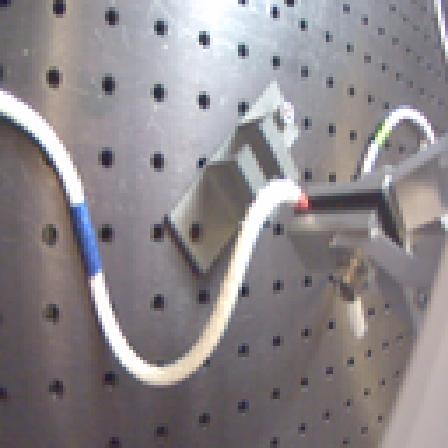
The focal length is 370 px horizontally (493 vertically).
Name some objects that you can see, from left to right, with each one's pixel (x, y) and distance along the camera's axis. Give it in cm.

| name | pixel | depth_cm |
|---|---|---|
| metal pegboard | [138, 92] | 15.6 |
| gray metal bracket | [257, 152] | 17.4 |
| white cable | [404, 113] | 27.7 |

